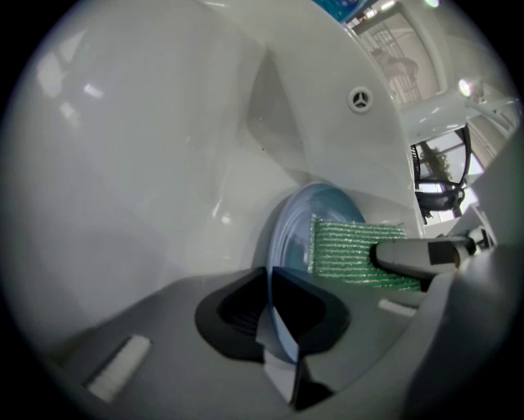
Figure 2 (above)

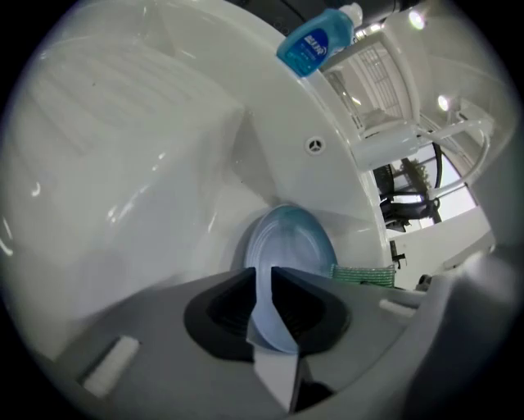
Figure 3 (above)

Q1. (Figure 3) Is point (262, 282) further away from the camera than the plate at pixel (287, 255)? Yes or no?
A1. No

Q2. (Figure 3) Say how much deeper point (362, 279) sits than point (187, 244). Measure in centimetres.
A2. 5.2 centimetres

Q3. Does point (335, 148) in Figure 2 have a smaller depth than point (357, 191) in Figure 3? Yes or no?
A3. Yes

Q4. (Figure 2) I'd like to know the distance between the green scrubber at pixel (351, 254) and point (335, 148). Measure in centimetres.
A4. 12.1 centimetres

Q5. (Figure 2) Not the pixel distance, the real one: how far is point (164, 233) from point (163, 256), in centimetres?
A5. 1.6 centimetres

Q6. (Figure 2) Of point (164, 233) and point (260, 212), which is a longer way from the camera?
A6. Point (260, 212)

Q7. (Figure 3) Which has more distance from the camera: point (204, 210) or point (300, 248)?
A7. Point (300, 248)

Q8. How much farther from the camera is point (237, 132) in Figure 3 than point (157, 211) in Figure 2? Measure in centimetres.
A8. 6.5 centimetres

